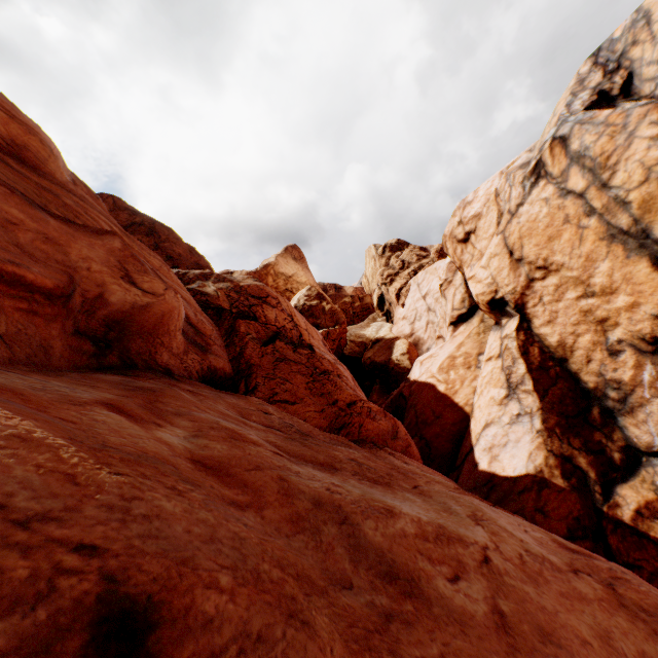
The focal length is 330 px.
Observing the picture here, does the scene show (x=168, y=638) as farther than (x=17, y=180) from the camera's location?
No

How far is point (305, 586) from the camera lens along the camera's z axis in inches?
112

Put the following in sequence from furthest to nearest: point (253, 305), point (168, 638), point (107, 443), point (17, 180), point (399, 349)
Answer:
point (399, 349)
point (253, 305)
point (17, 180)
point (107, 443)
point (168, 638)

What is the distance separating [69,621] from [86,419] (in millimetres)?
2086

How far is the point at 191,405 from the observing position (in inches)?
222

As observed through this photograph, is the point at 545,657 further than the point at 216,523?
Yes

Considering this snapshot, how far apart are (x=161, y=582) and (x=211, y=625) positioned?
0.45 meters

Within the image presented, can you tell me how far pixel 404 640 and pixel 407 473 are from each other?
15.9 feet

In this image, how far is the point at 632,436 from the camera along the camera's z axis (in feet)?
42.7

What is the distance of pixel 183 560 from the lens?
2.30 metres

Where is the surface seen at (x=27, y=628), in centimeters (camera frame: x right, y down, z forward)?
(-148, 147, 161)

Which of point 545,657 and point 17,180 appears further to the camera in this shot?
point 17,180

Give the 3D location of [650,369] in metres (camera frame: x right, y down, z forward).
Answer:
(12.02, 1.52, 12.30)

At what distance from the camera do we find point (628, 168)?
11609 mm

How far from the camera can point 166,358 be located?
10.1 metres

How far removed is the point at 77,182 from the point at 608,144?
975 inches

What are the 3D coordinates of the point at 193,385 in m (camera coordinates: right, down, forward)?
(-3.79, 1.57, 9.23)

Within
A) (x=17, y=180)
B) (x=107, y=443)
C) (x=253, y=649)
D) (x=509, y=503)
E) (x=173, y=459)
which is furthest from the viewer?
(x=509, y=503)

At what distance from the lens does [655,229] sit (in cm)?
1125

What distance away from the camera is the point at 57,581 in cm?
169

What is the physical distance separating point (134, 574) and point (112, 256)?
10.0 m

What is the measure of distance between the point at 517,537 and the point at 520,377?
10.9 meters

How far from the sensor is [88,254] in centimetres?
898
